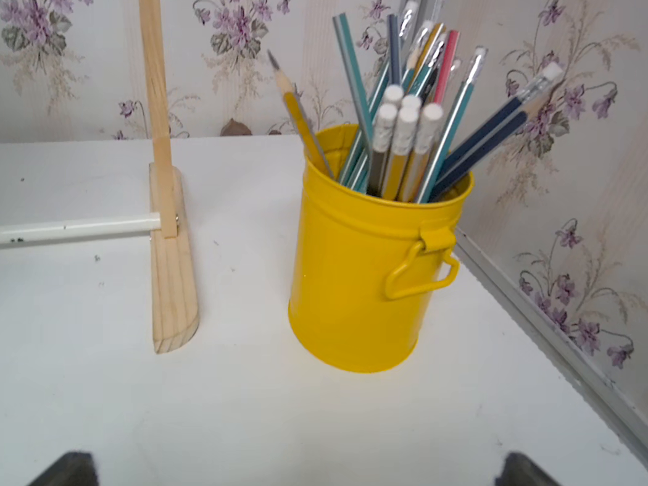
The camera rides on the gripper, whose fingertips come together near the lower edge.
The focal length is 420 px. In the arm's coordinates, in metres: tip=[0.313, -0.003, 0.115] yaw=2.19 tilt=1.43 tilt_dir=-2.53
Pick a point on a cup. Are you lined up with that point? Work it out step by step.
Cup: pixel (360, 281)
Where the gripper would land if it went straight down: below the image
Gap right in the image ≈ 0.041 m
Gap up in the image ≈ 0.121 m
Image right, in the arm's axes = (cos(yaw), sin(yaw)) = (cos(2.19), sin(2.19)) = (-0.580, 0.814)
Image up, in the arm's axes = (-sin(yaw), cos(yaw)) = (-0.814, -0.580)
Move = gap right · image right + gap up · image up = 0.041 · (-0.580, 0.814) + 0.121 · (-0.814, -0.580) = (-0.122, -0.037) m
Target = tip + move = (0.313, -0.003) + (-0.122, -0.037) = (0.191, -0.040) m
Distance to move = √((-0.122)² + (-0.037)²) = 0.127 m
Lined up (within 0.02 m)? 0.127 ≥ 0.02, so no
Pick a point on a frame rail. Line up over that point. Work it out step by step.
Frame rail: pixel (611, 391)
Where the gripper would land if it went straight down: below the image
Gap right in the image ≈ 0.267 m
Gap up in the image ≈ 0.159 m
Image right, in the arm's axes = (cos(yaw), sin(yaw)) = (cos(2.19), sin(2.19)) = (-0.580, 0.814)
Image up, in the arm's axes = (-sin(yaw), cos(yaw)) = (-0.814, -0.580)
Move = gap right · image right + gap up · image up = 0.267 · (-0.580, 0.814) + 0.159 · (-0.814, -0.580) = (-0.284, 0.125) m
Target = tip + move = (0.313, -0.003) + (-0.284, 0.125) = (0.029, 0.122) m
Distance to move = √((-0.284)² + 0.125²) = 0.310 m
Lined up to begin with (within 0.02 m)? 0.310 ≥ 0.02, so no
